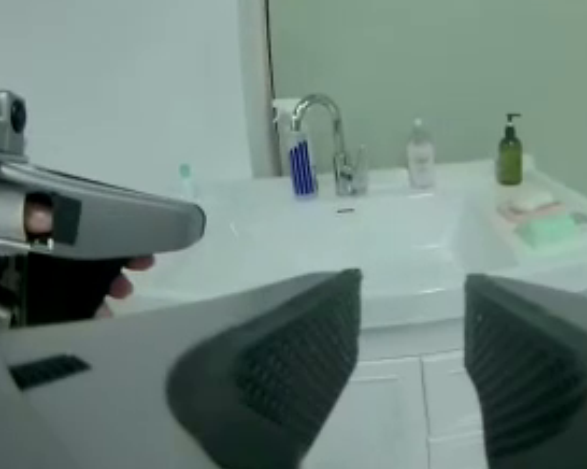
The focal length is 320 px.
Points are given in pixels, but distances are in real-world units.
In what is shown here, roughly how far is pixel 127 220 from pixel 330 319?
0.353ft

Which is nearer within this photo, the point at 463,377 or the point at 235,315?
the point at 235,315

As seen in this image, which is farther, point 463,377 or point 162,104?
point 162,104

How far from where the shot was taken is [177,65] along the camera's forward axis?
0.862m

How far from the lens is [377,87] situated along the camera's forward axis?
2.967ft

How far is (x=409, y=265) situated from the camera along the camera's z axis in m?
0.709

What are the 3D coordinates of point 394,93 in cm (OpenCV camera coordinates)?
(29.7, -42.6, 90.1)

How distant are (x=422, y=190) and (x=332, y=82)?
1.496ft

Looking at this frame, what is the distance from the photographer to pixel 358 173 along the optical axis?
28.53 inches

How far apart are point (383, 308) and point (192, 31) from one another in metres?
0.854

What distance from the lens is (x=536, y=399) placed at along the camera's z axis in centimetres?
7.1

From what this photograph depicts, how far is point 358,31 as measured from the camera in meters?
0.842

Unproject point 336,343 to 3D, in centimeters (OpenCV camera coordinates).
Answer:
(1.3, 3.7, 11.7)

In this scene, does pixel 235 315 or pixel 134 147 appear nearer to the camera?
pixel 235 315

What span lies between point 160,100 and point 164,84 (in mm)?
45

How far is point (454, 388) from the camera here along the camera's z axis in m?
0.502

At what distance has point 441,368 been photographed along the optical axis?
0.485 meters

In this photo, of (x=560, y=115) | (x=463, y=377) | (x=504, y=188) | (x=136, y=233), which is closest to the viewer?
(x=136, y=233)

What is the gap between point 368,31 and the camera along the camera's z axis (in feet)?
2.736

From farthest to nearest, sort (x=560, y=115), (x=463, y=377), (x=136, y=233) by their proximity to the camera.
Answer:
(x=560, y=115) > (x=463, y=377) > (x=136, y=233)

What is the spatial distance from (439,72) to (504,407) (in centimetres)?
99.8

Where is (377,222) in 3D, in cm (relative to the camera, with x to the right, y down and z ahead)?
(19.2, -2.2, 76.3)

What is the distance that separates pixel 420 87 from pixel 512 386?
98.2 centimetres
